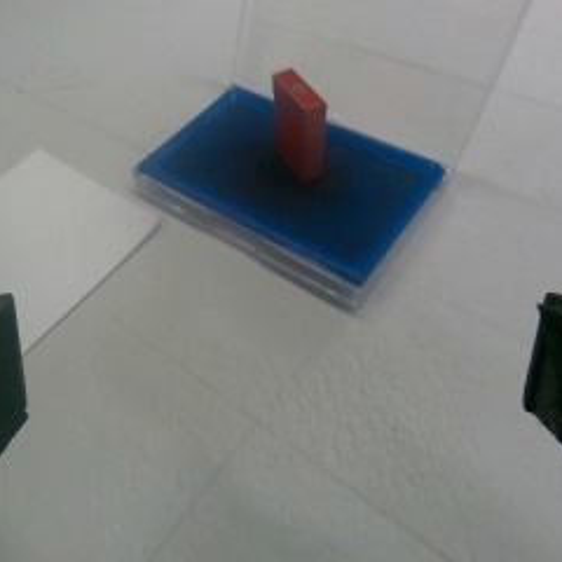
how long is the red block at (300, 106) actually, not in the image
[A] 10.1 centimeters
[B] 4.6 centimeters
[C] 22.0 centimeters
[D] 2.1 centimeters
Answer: [B] 4.6 centimeters
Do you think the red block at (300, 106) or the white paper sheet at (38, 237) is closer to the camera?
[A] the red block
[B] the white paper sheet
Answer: [A] the red block
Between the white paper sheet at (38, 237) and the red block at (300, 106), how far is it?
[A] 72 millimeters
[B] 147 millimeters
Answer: [B] 147 millimeters
